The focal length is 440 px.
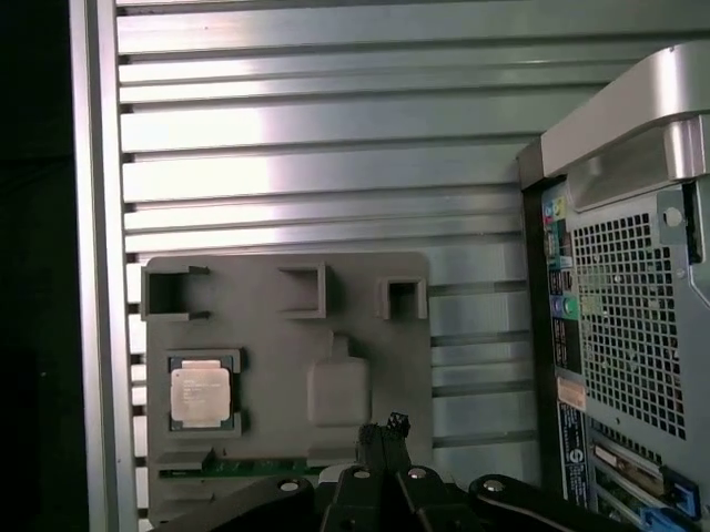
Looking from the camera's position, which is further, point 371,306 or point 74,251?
point 74,251

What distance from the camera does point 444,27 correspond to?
35.2 cm

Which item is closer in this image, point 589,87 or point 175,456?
point 175,456

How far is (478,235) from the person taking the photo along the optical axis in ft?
1.15

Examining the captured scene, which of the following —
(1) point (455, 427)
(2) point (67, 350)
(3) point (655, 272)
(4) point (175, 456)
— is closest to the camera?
(3) point (655, 272)

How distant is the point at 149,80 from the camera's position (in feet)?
1.15

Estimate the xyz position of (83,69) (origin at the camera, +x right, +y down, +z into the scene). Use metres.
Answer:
(-0.215, -0.162, 0.346)

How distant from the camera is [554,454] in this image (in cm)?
32.9

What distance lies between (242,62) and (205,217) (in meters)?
0.13

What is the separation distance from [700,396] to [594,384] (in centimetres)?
9.0

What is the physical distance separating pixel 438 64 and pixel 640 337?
24.9cm

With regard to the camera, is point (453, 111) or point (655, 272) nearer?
point (655, 272)

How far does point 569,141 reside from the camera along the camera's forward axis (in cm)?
26.0

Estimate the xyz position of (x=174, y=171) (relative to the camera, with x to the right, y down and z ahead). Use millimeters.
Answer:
(-142, -80, 347)

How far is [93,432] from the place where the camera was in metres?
0.34

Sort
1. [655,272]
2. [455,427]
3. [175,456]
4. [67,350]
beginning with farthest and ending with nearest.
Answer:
[67,350] → [455,427] → [175,456] → [655,272]

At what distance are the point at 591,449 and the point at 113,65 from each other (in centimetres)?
47.1

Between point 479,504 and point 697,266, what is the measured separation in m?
0.17

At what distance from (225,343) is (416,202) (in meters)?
0.18

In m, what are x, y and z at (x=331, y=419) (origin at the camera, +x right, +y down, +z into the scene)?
(-0.010, 0.067, 0.199)

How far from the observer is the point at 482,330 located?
1.141ft

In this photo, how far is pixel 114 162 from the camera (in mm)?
345

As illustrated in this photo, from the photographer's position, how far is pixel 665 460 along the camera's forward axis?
8.63 inches
